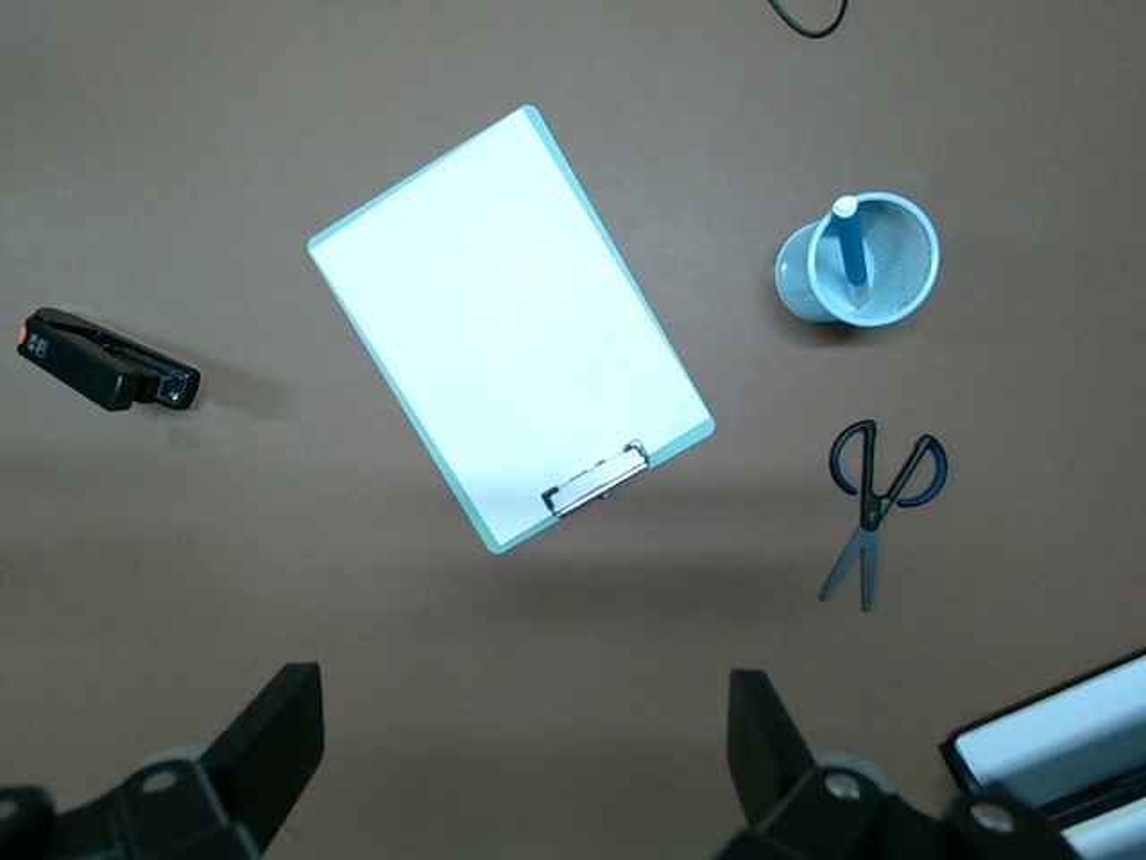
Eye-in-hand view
Q1. Not the length, the width: how wide is the clipboard @ (478, 278)?
A1. 220 millimetres

Q2. How far away does the clipboard @ (478, 278) sit from the point where this was shot?
A2. 576 millimetres

Q3. The black stapler @ (104, 366) to the clipboard @ (478, 278), how far?
A3. 289 millimetres

